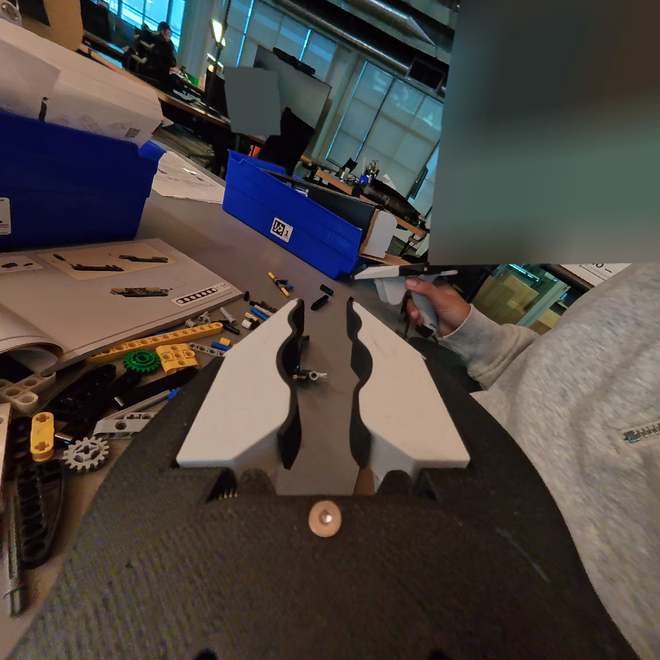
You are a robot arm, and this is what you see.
which farther the surface at 147,111 or the surface at 372,380 - The surface at 147,111
range to the surface at 570,309 - 30.4 centimetres
the surface at 147,285 depth (from camera) - 26.0 centimetres
the surface at 49,133 range from camera - 19.6 centimetres
spatial distance the surface at 416,51 to the surface at 142,256 - 666.7 centimetres
the surface at 142,256 depth from viewpoint - 29.4 centimetres
depth of the surface at 416,51 - 473.4 centimetres
